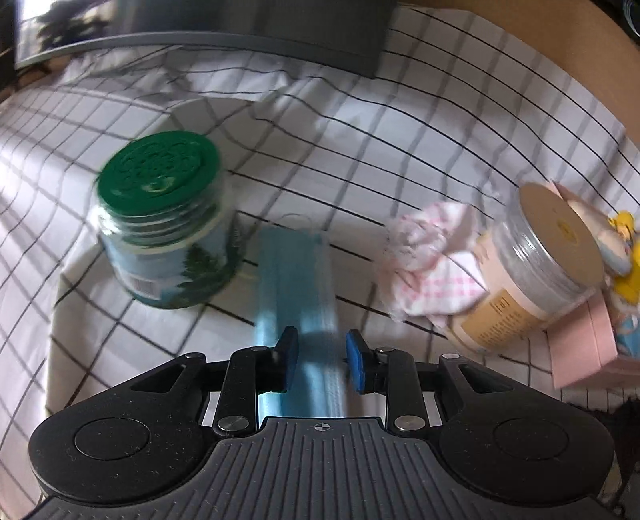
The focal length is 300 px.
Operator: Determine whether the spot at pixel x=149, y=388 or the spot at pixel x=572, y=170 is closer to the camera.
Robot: The spot at pixel x=149, y=388
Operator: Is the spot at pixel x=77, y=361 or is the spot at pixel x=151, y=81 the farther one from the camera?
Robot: The spot at pixel x=151, y=81
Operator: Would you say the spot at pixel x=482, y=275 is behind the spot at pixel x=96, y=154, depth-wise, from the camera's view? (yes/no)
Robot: No
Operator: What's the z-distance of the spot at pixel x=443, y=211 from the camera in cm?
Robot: 17.4 centimetres
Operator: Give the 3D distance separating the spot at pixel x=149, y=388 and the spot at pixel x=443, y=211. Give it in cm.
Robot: 17.6 centimetres
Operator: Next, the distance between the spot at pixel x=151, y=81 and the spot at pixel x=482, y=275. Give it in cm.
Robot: 40.6 centimetres
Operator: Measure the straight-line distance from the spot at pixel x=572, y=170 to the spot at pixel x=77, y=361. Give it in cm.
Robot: 53.5 centimetres
